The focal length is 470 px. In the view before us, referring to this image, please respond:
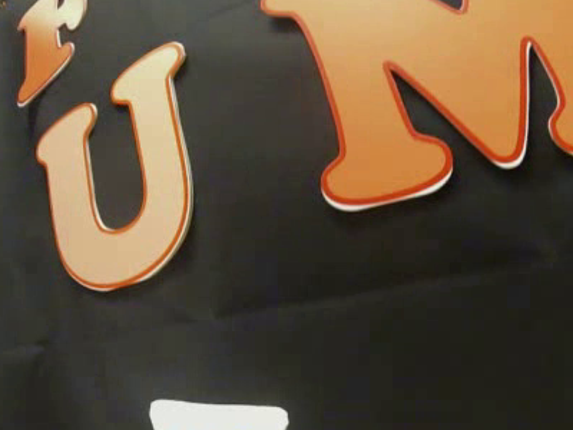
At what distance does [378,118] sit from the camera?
1.301 feet

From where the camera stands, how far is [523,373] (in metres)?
0.315

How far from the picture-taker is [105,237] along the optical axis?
0.531 metres

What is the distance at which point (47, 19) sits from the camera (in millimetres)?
714

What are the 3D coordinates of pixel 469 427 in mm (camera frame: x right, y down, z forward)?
(161, 189, 324)

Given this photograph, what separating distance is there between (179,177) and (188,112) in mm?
86

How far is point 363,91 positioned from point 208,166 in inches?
7.18

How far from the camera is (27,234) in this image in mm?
612

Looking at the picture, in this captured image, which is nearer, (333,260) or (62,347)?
(333,260)

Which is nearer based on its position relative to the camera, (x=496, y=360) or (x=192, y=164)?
(x=496, y=360)

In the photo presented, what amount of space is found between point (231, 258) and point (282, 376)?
139 mm

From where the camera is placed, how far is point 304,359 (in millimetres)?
396

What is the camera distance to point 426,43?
0.382 meters

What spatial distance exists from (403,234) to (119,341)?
349 mm

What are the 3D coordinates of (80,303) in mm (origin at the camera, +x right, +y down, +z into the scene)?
(-263, 121, 535)

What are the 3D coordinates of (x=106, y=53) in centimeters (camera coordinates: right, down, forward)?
(-24.5, -28.1, 60.0)

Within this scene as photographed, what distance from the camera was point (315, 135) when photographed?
425 mm

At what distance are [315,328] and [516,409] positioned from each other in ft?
0.644

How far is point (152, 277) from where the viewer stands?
1.598 ft

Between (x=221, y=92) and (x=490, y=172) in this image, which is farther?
(x=221, y=92)

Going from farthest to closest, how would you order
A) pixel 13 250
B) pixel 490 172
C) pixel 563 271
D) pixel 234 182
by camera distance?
pixel 13 250, pixel 234 182, pixel 490 172, pixel 563 271

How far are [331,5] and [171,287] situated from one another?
38.4 cm

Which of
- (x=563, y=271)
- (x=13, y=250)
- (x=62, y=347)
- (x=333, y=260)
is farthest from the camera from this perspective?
(x=13, y=250)
